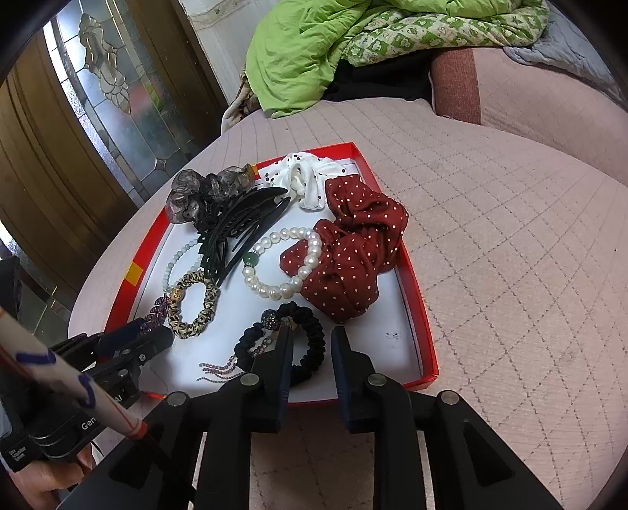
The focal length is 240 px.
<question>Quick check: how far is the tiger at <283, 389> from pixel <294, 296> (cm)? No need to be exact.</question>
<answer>Not in the image</answer>
